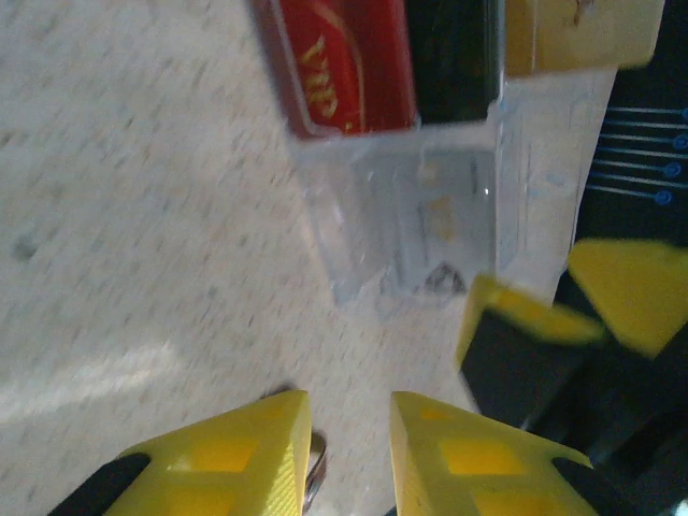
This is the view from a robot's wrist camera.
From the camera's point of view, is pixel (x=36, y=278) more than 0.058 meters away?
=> yes
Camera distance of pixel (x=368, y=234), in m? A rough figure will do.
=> 0.26
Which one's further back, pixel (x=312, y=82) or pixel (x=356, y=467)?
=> pixel (x=356, y=467)
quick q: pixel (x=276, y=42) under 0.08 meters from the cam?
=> no
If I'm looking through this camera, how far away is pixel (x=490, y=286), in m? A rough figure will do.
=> 0.17
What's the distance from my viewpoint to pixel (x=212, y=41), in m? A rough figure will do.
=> 0.16
